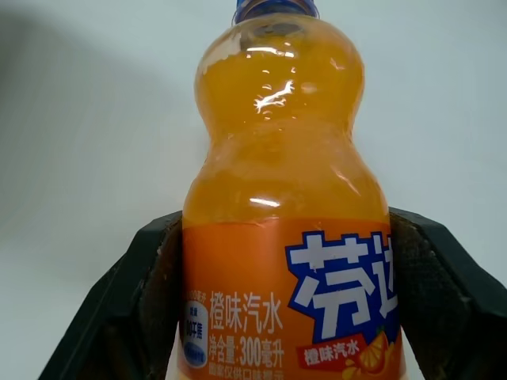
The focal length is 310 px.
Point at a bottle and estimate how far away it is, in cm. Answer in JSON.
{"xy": [280, 198], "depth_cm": 7.0}
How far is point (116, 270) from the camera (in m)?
0.07
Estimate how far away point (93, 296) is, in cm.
6.1
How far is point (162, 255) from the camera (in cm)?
7.2
